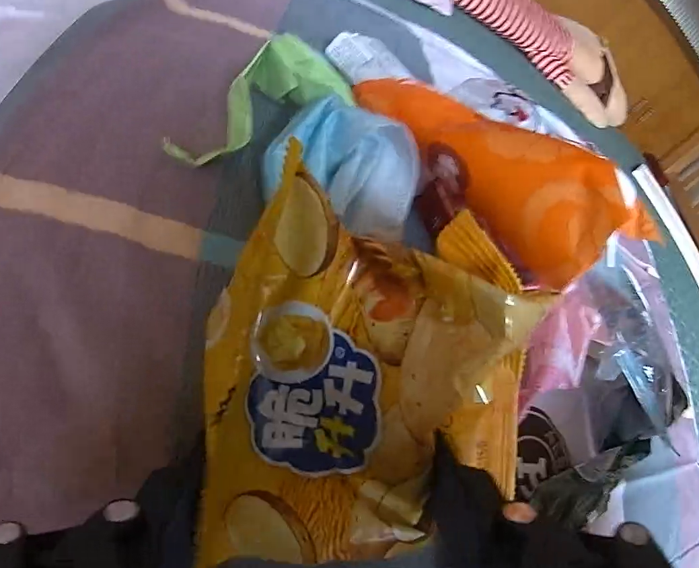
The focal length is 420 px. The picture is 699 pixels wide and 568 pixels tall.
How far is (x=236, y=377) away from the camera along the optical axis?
0.302ft

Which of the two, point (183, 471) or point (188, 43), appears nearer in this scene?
point (183, 471)

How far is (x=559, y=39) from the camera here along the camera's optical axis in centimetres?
80.0

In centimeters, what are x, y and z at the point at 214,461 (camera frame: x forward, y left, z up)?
(8.8, 3.2, -4.2)

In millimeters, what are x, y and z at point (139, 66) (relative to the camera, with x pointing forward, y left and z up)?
(178, 108, 120)

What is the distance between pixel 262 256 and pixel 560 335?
0.12 meters

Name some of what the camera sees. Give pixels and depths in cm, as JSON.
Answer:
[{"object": "yellow chip bag", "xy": [336, 381], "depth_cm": 9.2}]

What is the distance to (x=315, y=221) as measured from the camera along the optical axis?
0.10m

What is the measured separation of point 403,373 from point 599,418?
0.21 meters

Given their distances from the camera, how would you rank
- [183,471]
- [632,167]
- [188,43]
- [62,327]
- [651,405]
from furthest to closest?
[632,167] > [188,43] > [651,405] > [62,327] > [183,471]

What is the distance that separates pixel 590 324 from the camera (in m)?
0.16

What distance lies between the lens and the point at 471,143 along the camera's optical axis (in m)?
0.16

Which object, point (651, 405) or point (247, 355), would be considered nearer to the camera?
point (247, 355)

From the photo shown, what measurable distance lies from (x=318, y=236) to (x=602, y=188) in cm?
10.5

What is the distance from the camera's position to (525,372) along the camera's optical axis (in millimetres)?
154

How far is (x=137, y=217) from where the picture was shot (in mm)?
136

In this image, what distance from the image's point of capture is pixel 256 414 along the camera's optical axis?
9.0cm

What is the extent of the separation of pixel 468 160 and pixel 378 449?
0.12 meters
